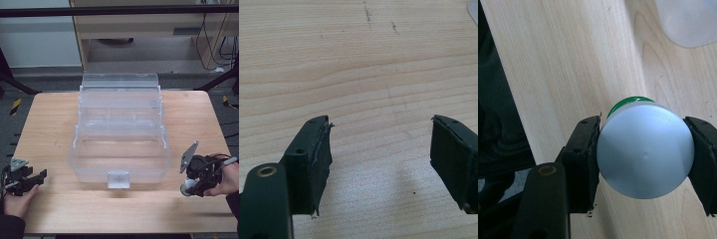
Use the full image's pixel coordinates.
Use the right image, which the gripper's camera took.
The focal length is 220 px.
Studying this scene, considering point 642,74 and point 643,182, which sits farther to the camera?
point 642,74

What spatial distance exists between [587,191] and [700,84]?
0.543 ft

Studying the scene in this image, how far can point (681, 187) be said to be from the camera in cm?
20.6

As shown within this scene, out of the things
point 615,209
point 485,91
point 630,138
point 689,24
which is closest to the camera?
point 630,138

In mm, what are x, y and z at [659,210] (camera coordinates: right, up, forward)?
(63, -92, 211)

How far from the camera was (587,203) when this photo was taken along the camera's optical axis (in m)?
0.078

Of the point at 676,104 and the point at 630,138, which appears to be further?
the point at 676,104

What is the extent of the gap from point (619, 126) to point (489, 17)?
0.188 meters

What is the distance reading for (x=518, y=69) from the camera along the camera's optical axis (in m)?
0.210

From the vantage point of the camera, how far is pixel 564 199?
5.8 cm

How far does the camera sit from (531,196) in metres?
0.060

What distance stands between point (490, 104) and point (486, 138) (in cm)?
6.5

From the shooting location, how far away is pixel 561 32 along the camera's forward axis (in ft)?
0.664

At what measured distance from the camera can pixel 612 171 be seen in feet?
0.286

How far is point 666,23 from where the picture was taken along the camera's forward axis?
0.192 metres

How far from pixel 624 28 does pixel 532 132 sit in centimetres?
13.0

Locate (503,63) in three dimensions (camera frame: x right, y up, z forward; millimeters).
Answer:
(-86, 52, 211)
